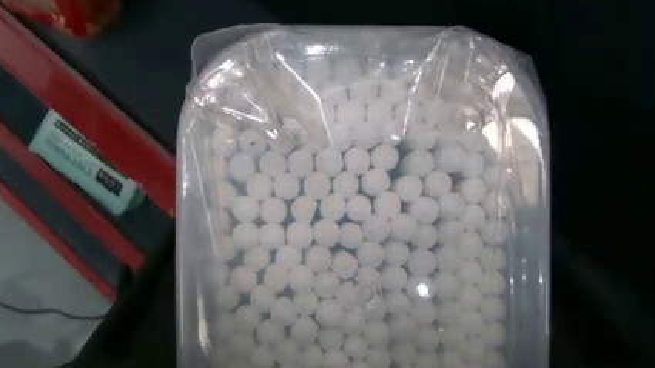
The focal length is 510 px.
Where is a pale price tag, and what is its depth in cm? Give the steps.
Location: (83, 165)
Endpoints: (39, 128), (137, 207)
Apparent span = sqrt((137 - 39)^2 + (207 - 128)^2) = 126 px
Actual span: about 18.4 cm
Distance = focal length * actual span / apparent span = 510 * 18.4 / 126 = 74.5 cm
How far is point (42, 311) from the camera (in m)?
1.181
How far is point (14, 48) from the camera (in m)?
0.384
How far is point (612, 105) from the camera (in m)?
0.333
